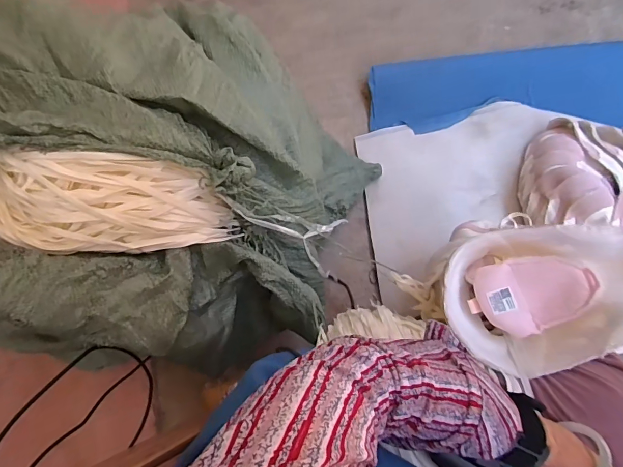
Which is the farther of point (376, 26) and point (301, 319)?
point (376, 26)

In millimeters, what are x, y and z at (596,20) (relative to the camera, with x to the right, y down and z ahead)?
(748, -561, 1021)

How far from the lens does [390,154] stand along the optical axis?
90.6cm

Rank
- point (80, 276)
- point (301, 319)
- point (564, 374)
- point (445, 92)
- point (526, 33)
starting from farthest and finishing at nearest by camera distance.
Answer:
point (526, 33), point (445, 92), point (301, 319), point (80, 276), point (564, 374)

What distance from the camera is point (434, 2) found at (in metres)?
0.959

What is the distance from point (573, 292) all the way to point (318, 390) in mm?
314

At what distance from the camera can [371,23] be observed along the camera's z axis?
0.972 m

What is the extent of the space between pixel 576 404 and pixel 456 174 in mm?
620

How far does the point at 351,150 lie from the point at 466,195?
28.6cm

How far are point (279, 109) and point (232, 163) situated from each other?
155 millimetres

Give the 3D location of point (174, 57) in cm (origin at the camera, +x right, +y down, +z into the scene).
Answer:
(-17.5, -22.6, 50.3)

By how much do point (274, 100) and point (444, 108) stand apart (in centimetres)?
51.4

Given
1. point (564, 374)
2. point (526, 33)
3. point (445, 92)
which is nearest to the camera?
point (564, 374)

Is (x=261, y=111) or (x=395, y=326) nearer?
(x=395, y=326)

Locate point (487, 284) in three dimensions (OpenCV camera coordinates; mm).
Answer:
(192, 56, 426)

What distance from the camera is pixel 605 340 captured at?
1.175 ft

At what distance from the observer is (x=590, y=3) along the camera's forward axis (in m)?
1.018

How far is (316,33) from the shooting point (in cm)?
100.4

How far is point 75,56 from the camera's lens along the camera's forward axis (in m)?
0.471

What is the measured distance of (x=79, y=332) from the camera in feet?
1.421

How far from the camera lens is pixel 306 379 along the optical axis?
22.7cm

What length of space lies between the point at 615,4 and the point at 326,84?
79.5cm

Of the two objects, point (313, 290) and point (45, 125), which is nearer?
point (45, 125)
